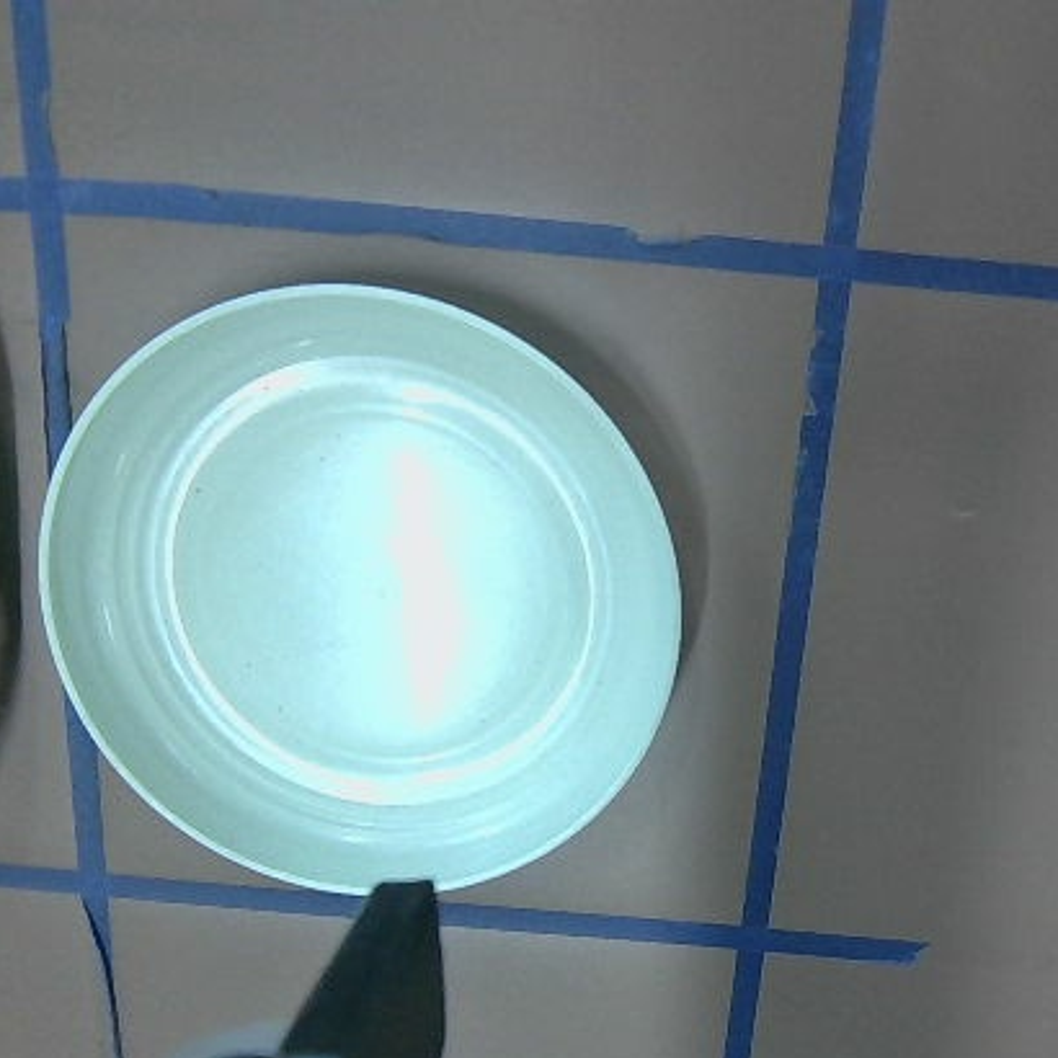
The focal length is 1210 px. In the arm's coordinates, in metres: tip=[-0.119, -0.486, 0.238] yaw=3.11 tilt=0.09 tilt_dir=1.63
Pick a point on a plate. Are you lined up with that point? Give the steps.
Plate: at (357, 556)
Where the gripper would land: (757, 520)
Offset right in the picture ≈ -0.129 m
Offset up in the picture ≈ -0.008 m
Picture right, in the arm's axes = (cos(yaw), sin(yaw)) = (cos(3.11), sin(3.11)) = (-1.000, 0.032)
Picture up, in the arm's axes = (-sin(yaw), cos(yaw)) = (-0.032, -1.000)
Move = offset right × picture right + offset up × picture up = -0.129 × (-1.000, 0.032) + (-0.008) × (-0.032, -1.000) = (0.129, 0.004) m
New position = tip + move = (-0.119, -0.486) + (0.129, 0.004) = (0.010, -0.482) m
Distance to move = √(0.129² + 0.004²) = 0.129 m
Lined up (within 0.02 m)? 0.129 ≥ 0.02, so no
